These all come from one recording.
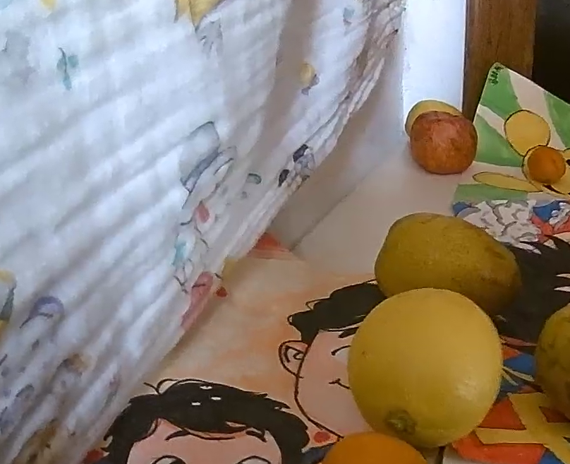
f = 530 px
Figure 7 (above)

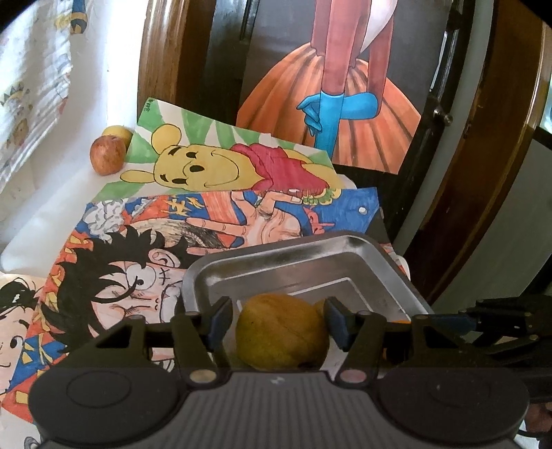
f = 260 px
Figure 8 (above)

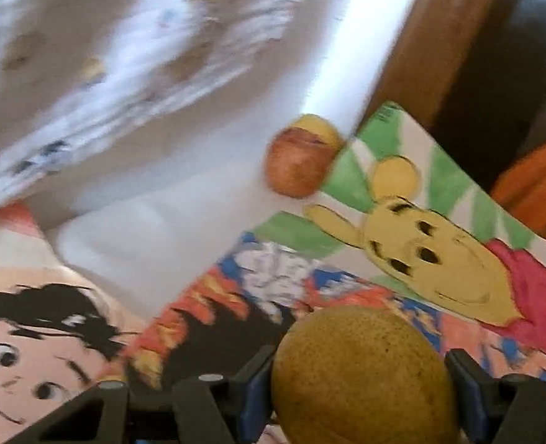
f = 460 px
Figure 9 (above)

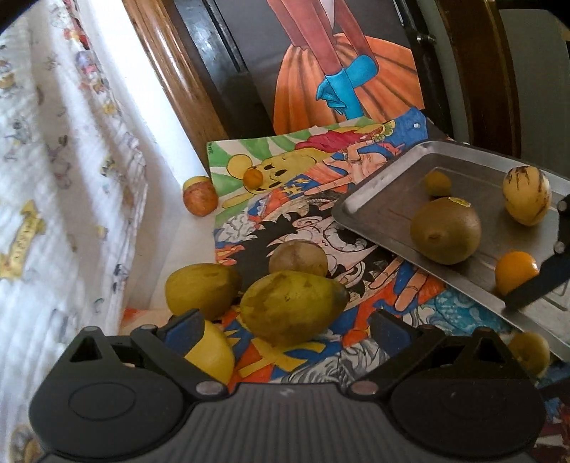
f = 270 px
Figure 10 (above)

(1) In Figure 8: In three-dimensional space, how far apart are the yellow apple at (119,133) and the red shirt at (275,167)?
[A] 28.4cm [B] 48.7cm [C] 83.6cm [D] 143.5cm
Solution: A
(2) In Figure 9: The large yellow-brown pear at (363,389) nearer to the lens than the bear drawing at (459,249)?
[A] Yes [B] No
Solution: A
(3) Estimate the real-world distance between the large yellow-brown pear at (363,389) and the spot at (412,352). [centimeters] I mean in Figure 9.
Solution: 1.8cm
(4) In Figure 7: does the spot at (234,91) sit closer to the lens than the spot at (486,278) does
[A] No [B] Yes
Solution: B
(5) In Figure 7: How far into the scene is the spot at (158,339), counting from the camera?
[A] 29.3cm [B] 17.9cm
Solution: B
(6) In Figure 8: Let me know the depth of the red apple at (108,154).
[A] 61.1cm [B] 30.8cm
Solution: B
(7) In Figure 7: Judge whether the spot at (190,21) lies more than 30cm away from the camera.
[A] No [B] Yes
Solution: A
